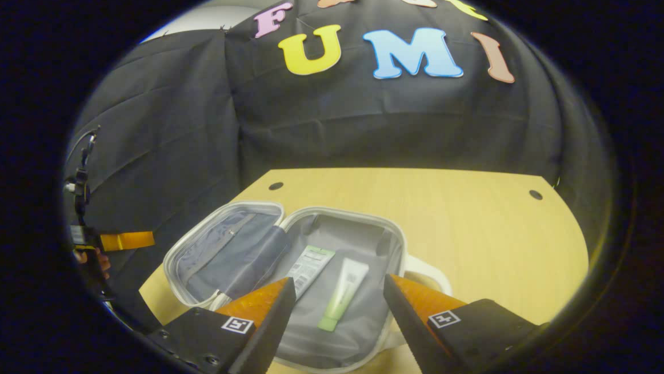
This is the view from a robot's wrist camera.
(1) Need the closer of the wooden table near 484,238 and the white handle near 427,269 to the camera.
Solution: white handle
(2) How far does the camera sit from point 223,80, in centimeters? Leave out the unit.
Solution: 73.9
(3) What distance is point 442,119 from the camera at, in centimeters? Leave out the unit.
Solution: 54.5
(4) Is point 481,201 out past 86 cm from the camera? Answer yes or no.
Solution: No.
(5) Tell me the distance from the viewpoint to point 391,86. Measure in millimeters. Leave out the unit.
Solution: 566
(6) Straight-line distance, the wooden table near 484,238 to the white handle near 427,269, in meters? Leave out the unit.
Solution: 0.182
